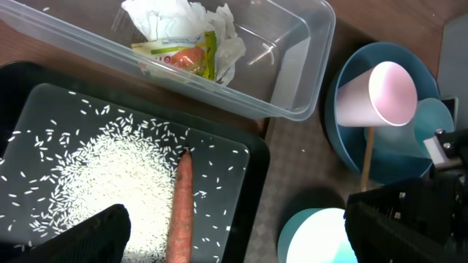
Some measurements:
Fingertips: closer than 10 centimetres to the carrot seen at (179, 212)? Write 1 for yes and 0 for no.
0
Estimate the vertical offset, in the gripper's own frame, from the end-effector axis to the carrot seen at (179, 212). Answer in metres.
0.118 metres down
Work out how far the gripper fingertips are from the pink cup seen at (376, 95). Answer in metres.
0.253 metres
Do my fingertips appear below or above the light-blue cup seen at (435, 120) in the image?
below
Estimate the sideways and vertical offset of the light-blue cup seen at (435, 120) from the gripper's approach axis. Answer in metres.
0.266 metres right and 0.051 metres down
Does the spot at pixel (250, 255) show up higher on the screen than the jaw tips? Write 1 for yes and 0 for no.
0
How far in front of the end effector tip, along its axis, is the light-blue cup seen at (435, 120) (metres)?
0.218 metres
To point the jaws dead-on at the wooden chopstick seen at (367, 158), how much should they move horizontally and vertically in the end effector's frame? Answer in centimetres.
16.8 centimetres right and 9.0 centimetres down
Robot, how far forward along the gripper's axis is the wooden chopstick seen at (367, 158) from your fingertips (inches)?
7.3 inches
